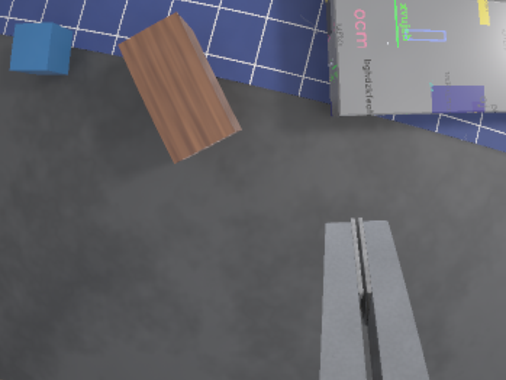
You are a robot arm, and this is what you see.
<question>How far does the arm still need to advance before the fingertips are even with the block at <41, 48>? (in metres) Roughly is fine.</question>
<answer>0.10</answer>
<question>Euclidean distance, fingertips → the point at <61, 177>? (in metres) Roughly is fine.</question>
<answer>0.18</answer>
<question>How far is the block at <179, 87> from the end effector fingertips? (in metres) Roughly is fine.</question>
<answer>0.10</answer>
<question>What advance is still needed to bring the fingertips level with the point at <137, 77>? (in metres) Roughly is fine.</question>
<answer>0.08</answer>
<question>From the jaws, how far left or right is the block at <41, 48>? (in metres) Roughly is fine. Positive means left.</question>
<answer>0.15</answer>
